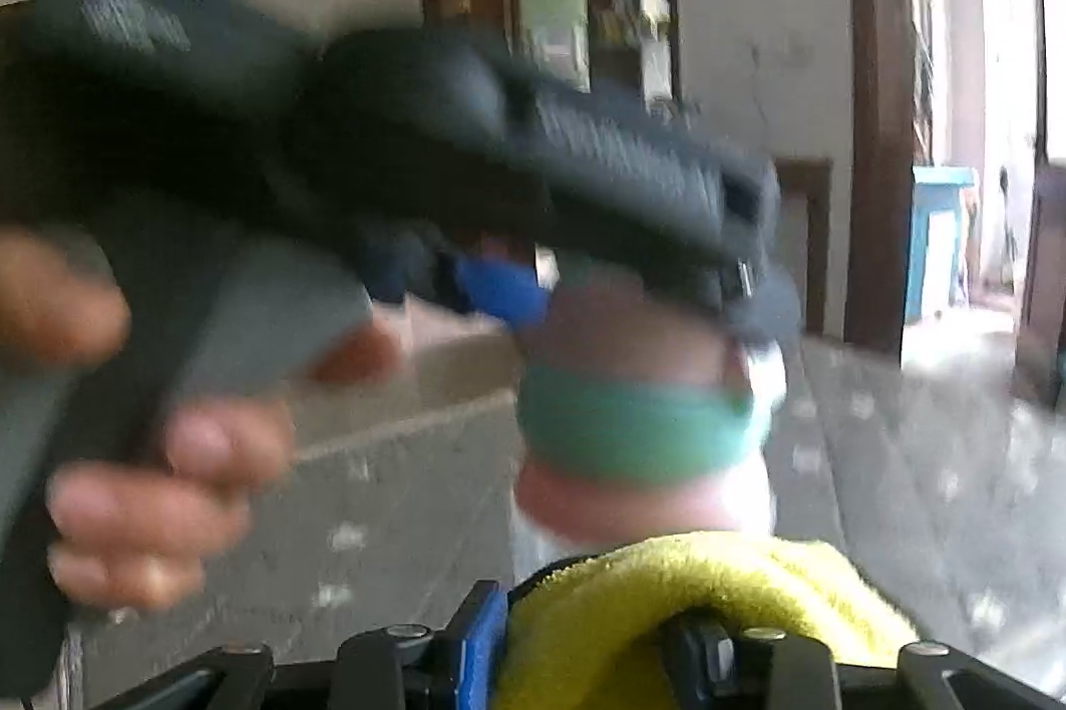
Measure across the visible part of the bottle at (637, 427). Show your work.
True span ≈ 7.5 cm
Edge pixels: (519, 418), (765, 437)
Span in pixels = √((765 − 519)² + (437 − 418)²) = 247 px
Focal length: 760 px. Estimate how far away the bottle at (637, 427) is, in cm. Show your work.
Distance = focal length × true span ÷ span in pixels = 760 × 7.5 ÷ 247 = 23.1 cm
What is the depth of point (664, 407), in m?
0.208
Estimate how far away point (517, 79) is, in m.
0.125
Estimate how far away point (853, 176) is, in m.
2.533
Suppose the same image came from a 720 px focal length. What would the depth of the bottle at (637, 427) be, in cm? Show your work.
Distance = focal length × true span ÷ span in pixels = 720 × 7.5 ÷ 247 = 21.9 cm
